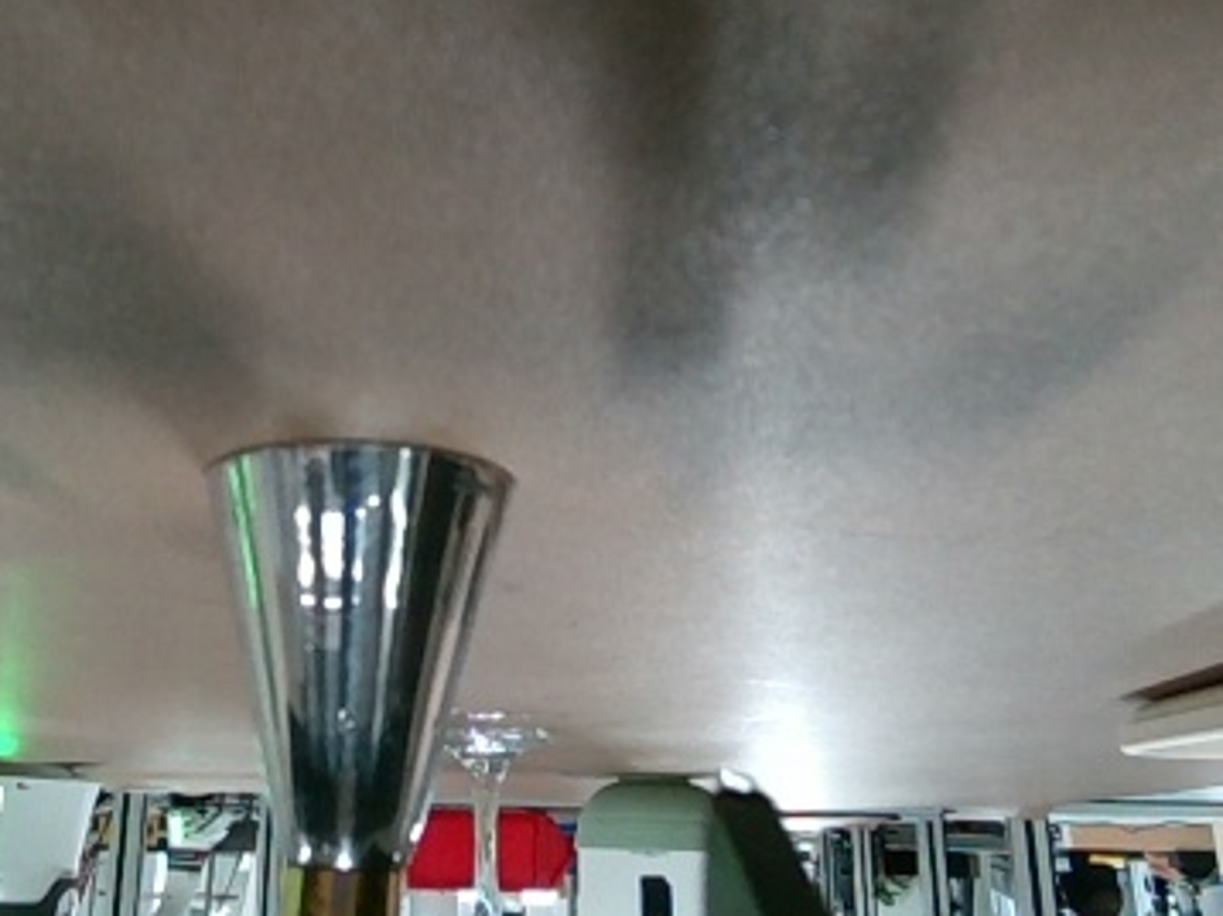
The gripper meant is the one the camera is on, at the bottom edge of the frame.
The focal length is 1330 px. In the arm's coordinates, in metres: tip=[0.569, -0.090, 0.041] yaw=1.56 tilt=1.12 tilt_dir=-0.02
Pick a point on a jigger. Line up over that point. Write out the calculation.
Jigger: at (356, 541)
Going straight down, the gripper lands at: (341, 870)
Gap right in the image ≈ 0.003 m
Gap up in the image ≈ 0.020 m
Image right, in the arm's axes = (cos(yaw), sin(yaw)) = (cos(1.56), sin(1.56)) = (0.011, 1.000)
Image up, in the arm's axes = (-sin(yaw), cos(yaw)) = (-1.000, 0.011)
Move = gap right * image right + gap up * image up = 0.003 * (0.011, 1.000) + 0.020 * (-1.000, 0.011) = (-0.020, 0.003) m
New position = tip + move = (0.569, -0.090) + (-0.020, 0.003) = (0.549, -0.087) m
Distance to move = sqrt((-0.020)^2 + 0.003^2) = 0.02022 m
Lined up before the move (within 0.02 m)? 0.02022 >= 0.02, so no
